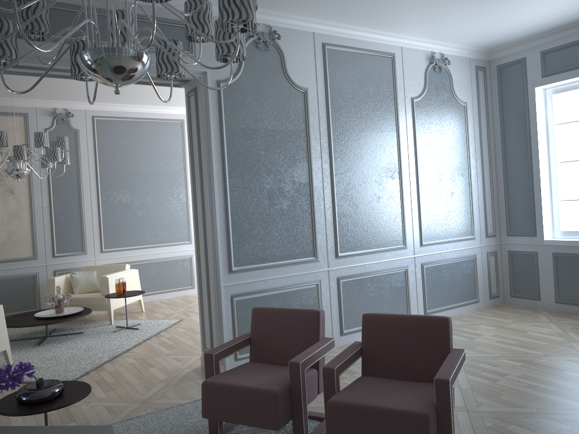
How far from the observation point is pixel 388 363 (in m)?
2.53

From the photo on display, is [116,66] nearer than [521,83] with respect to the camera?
Yes

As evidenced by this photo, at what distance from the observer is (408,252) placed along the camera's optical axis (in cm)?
473

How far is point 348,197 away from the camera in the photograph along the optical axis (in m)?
4.36

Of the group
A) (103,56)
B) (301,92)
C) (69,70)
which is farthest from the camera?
(301,92)

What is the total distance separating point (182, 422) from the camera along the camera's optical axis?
2.88 m

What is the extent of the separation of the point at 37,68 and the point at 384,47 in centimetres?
294

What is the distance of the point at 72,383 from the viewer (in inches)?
99.3

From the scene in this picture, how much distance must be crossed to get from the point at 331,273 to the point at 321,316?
1.45 meters

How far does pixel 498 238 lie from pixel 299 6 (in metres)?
3.32

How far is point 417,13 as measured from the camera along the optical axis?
417 cm

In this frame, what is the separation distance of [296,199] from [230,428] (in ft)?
6.17

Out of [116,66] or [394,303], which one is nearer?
[116,66]

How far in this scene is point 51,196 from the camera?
21.0 feet

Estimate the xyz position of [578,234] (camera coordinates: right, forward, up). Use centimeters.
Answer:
(285, 495, -26)

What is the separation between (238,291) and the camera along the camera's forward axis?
148 inches

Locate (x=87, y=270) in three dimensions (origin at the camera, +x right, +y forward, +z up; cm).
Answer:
(-254, 631, -78)

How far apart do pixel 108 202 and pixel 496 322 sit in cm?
500

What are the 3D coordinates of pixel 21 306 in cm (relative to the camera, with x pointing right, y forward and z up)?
(-331, 619, -122)

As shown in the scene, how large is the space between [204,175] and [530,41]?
3644 mm

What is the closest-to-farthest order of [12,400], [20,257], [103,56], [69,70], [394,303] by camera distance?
1. [103,56]
2. [12,400]
3. [69,70]
4. [394,303]
5. [20,257]

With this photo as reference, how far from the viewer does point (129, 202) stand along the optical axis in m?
6.94

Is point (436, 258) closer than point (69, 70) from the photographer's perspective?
No
